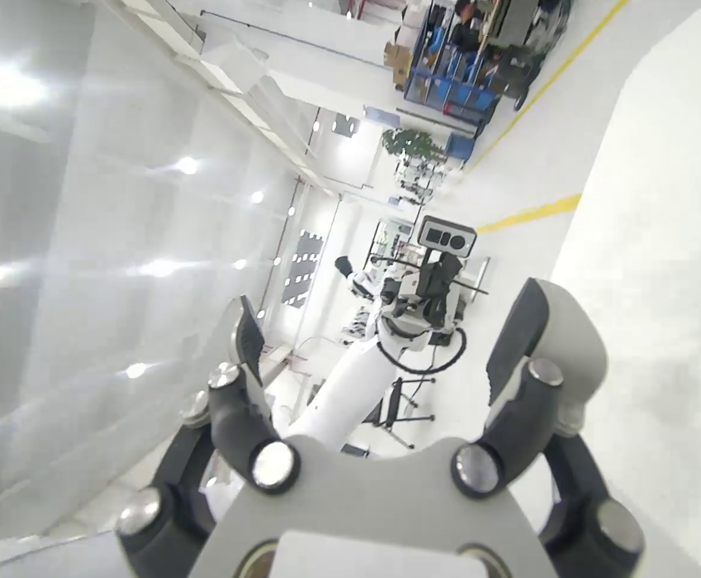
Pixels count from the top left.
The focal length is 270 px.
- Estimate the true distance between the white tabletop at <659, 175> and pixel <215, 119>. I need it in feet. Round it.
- 21 ft
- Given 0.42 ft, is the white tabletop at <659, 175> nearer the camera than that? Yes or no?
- no
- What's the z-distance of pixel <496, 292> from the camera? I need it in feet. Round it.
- 7 ft
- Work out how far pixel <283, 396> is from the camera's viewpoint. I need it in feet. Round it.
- 24 ft
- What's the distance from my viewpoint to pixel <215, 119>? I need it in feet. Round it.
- 17 ft
